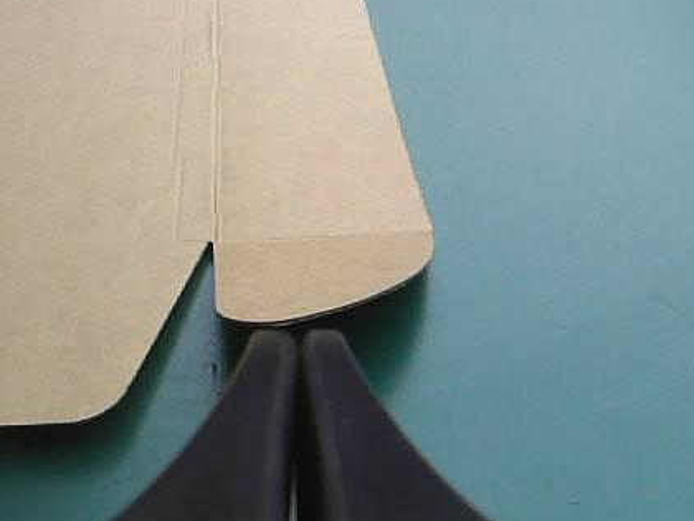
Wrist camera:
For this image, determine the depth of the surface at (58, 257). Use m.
About 0.35 m

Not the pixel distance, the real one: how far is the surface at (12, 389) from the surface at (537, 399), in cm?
About 20 cm

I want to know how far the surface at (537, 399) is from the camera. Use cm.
About 32 cm

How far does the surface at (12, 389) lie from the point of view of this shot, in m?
About 0.30 m

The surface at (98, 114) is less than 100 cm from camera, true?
Yes

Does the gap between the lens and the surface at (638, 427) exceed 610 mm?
No

